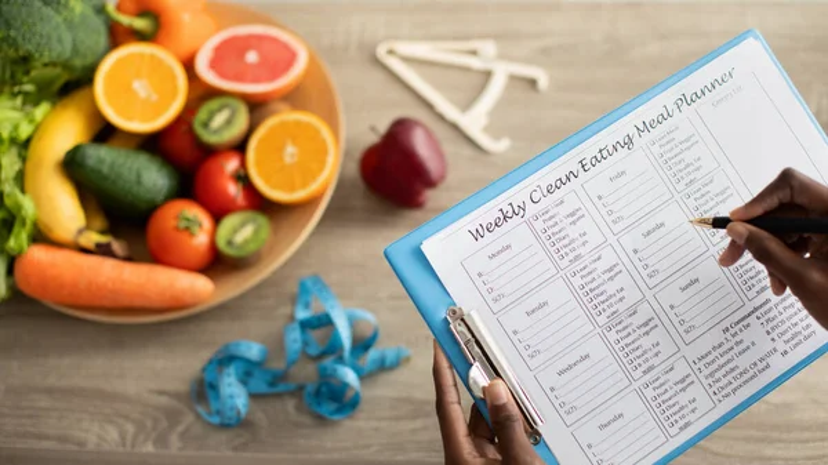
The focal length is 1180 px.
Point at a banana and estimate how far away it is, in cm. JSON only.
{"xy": [57, 182], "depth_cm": 103.4}
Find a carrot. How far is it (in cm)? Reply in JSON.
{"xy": [105, 280], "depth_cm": 102.3}
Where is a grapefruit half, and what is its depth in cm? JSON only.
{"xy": [253, 62], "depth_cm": 106.8}
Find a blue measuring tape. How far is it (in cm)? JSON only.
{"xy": [298, 337], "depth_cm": 103.0}
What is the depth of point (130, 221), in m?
1.069
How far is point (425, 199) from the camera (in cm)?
107.2
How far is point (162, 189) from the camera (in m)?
1.042
